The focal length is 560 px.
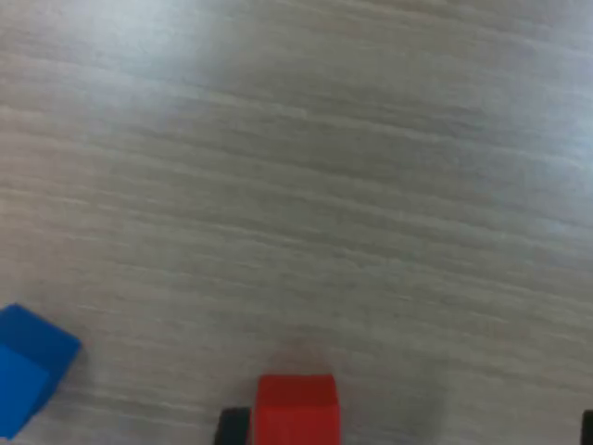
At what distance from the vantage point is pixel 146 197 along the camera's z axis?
0.183m

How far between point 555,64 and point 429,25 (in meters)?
0.042

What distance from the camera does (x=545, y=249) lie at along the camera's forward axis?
187 millimetres

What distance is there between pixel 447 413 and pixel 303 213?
8.3cm

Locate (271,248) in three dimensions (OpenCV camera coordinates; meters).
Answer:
(-0.008, 0.008, 0.186)

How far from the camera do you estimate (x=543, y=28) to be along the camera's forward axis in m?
0.180

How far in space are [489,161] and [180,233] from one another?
0.103m

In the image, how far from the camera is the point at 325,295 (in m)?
0.187

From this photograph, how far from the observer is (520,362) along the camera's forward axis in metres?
0.191

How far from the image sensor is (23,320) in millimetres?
179

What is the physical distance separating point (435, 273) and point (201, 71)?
0.100 m

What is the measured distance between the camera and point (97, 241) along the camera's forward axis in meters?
0.184

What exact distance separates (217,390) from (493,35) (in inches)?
5.72

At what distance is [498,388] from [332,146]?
0.098 metres

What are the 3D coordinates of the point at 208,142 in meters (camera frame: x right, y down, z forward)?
(-0.028, -0.026, 0.182)

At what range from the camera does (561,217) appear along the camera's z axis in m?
0.186

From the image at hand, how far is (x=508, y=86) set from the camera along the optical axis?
0.595ft

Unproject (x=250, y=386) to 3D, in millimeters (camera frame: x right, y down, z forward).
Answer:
(-15, 54, 190)
